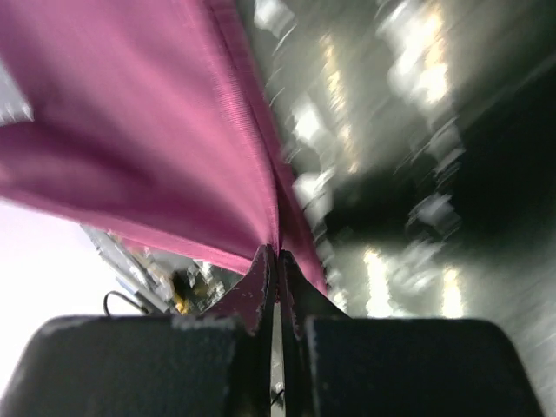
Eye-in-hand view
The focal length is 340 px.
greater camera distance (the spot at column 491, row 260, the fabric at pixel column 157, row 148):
The fabric at pixel column 157, row 148
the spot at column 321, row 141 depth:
108 millimeters
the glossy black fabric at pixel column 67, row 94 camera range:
No glossy black fabric visible
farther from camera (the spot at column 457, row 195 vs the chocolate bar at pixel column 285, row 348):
No chocolate bar visible
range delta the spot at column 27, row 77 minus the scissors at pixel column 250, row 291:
Can't see any scissors
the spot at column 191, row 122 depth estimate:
142 millimeters
